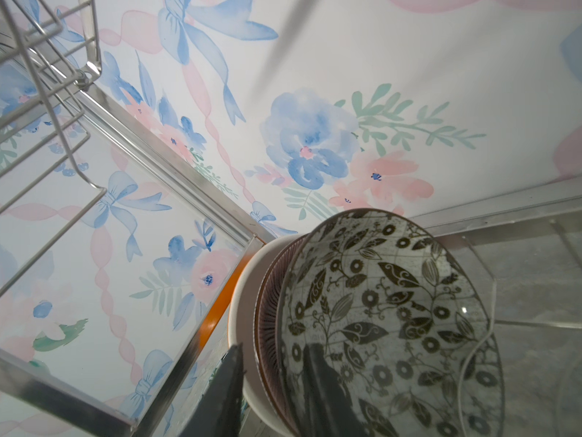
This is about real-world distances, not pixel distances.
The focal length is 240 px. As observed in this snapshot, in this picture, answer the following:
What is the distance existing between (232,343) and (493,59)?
10.34 inches

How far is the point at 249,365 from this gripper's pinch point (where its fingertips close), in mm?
52

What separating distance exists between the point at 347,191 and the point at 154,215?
0.49 metres

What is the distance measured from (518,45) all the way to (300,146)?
223 mm

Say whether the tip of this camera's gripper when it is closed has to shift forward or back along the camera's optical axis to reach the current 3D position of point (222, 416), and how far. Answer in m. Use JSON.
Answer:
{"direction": "back", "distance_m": 0.033}

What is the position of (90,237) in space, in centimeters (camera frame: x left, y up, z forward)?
(45.0, -4.1, 51.7)

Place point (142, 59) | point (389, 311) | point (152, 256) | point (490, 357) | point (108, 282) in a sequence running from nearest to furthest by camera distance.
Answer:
point (490, 357)
point (389, 311)
point (142, 59)
point (108, 282)
point (152, 256)

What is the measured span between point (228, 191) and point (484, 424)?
1.709 feet

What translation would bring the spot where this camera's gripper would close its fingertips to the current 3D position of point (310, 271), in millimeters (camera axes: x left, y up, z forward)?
(-19, 21, 54)

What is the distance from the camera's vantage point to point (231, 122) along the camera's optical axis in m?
0.38

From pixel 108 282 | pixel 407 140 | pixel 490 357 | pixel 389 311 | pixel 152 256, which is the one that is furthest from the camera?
pixel 152 256

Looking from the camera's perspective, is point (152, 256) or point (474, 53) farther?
point (152, 256)

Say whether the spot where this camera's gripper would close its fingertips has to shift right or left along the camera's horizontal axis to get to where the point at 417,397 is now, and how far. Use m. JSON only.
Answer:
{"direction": "right", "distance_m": 0.077}

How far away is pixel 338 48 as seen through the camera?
238 millimetres

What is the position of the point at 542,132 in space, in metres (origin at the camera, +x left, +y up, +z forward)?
(-0.201, 0.065, 0.213)

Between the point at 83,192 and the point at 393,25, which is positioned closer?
the point at 393,25

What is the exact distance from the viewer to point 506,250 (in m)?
0.21

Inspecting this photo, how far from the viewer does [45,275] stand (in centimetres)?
46.3

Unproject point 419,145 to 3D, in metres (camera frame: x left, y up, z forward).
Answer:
(-0.134, 0.072, 0.269)

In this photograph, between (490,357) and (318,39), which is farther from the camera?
(318,39)

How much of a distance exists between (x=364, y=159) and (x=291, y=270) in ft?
0.78

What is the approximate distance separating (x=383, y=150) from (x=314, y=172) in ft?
0.36

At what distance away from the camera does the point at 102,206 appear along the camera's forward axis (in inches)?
21.33

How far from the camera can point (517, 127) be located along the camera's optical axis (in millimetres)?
218

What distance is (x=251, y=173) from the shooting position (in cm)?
46.0

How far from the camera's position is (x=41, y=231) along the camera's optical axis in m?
0.47

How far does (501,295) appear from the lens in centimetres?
19.0
